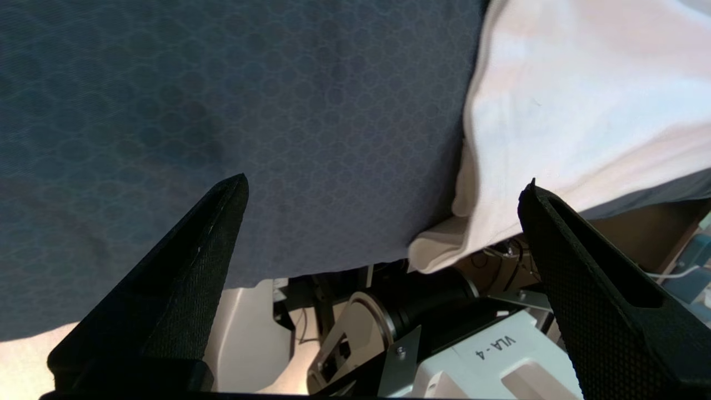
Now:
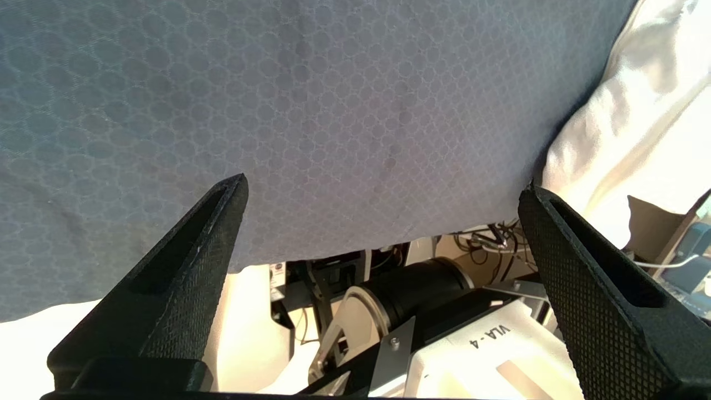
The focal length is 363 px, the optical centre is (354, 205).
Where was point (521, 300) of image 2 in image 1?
[526, 310]
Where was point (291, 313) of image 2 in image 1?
[291, 313]
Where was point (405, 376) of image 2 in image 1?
[411, 387]
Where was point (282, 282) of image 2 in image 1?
[285, 283]
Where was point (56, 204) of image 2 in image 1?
[84, 229]
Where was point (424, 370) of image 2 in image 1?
[430, 380]
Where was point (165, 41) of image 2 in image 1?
[203, 67]
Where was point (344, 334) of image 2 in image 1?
[346, 336]
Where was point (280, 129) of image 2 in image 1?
[310, 152]
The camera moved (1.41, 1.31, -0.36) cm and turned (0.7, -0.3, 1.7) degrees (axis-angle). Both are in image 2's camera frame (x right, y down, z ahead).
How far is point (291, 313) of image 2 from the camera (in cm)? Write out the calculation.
In image 1: (291, 313)
Lens distortion: small
Corrected for the turn = (291, 313) rotated by (-0.7, 0.3, -1.7) degrees = (296, 320)
Parallax in y = 320 - 313 = 7 px, too small to triangulate
Estimated depth ≈ 76.2 cm
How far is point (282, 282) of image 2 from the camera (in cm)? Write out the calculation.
In image 1: (285, 283)
Lens distortion: small
Corrected for the turn = (285, 283) rotated by (-0.7, 0.3, -1.7) degrees = (289, 290)
Parallax in y = 290 - 282 = 8 px, too small to triangulate
Estimated depth ≈ 68.4 cm
